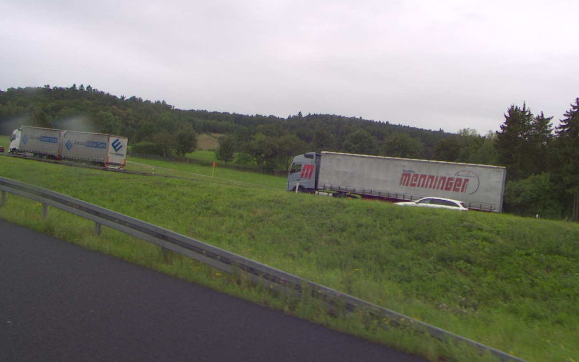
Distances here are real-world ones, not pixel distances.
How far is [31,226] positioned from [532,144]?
213 ft

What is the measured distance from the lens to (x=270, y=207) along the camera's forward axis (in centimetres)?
1271

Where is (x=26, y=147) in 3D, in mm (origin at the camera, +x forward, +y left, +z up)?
(55809, 33575, 4129)

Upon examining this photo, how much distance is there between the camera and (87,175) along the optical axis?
18766 mm

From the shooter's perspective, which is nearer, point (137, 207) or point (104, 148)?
point (137, 207)

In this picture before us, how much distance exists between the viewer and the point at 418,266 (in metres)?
8.24

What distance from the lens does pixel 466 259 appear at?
834cm

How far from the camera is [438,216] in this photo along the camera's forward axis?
36.0 ft

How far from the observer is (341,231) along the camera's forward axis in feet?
33.4

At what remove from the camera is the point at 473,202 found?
24.1m

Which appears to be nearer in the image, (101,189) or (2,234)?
(2,234)

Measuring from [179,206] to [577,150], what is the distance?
51204 mm

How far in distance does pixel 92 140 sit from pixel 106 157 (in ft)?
11.3

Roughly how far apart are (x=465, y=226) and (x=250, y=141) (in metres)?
71.6

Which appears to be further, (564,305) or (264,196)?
(264,196)

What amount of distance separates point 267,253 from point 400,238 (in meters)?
3.10

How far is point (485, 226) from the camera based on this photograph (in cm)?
998

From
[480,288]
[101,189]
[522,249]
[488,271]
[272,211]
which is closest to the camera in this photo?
[480,288]

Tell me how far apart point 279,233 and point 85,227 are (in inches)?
168

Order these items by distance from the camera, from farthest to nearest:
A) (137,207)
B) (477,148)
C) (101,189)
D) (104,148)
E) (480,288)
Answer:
(477,148), (104,148), (101,189), (137,207), (480,288)

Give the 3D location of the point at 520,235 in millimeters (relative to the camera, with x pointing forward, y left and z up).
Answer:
(8957, -5270, -1204)

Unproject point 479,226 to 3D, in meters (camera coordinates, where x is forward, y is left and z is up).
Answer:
(9.90, -4.75, -1.11)

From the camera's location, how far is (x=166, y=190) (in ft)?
50.1
